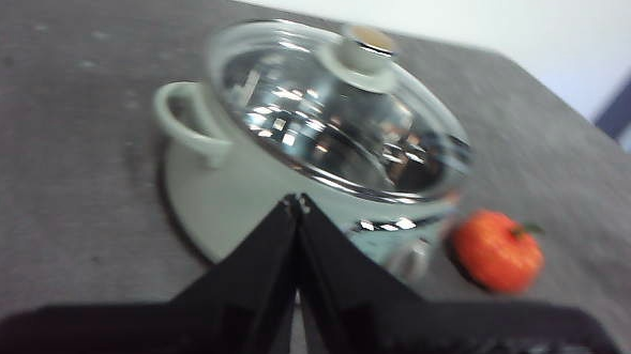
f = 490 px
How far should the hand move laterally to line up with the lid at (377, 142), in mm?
83 mm right or so.
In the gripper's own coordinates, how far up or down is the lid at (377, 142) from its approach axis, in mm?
The up/down move of the end effector in its own frame that lines it up with the lid at (377, 142) is 132 mm down.
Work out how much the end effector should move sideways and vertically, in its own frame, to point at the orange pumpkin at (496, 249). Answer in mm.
Move the gripper 192 mm right and 216 mm down.
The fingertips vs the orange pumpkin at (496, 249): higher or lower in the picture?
The fingertips are higher in the picture.
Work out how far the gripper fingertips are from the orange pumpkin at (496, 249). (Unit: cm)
40.0 cm away.
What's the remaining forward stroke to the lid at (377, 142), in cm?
The lid at (377, 142): 33.8 cm.
